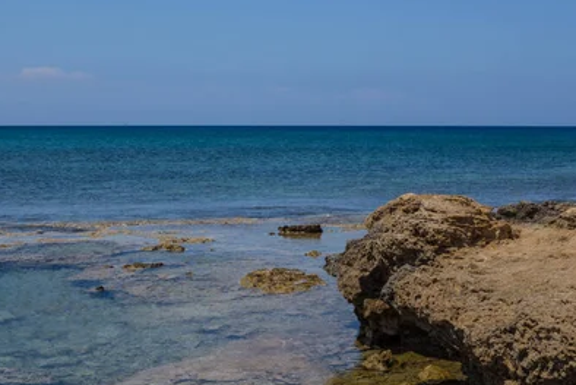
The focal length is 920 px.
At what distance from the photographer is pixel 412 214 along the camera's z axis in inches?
509

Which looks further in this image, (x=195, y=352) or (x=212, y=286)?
(x=212, y=286)

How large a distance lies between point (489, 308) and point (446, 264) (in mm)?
1859

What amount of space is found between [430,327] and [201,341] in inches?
173

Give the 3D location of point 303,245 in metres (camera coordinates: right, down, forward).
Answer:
(0.42, 1.42, 24.75)

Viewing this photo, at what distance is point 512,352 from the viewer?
9112 mm

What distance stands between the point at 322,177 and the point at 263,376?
137 ft

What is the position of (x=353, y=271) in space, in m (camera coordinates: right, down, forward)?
(1.00, 1.21, 13.99)

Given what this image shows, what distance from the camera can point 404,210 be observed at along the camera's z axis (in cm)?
1352

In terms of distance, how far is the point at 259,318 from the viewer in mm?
15810

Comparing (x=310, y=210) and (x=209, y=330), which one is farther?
(x=310, y=210)

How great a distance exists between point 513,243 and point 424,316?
186cm

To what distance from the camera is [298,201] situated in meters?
38.9

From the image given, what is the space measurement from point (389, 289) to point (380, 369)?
1129 mm

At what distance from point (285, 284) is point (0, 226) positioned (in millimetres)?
14811

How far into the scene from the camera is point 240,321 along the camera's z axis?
1560 centimetres

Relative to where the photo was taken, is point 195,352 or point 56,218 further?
point 56,218

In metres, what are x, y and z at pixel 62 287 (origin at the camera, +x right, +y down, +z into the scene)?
(-4.64, 1.95, 18.90)

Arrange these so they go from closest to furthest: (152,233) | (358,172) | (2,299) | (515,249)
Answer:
(515,249) → (2,299) → (152,233) → (358,172)

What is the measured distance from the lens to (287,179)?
173 ft

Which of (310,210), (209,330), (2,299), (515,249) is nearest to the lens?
(515,249)

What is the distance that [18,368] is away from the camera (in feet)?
42.5

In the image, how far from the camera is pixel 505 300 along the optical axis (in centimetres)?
977
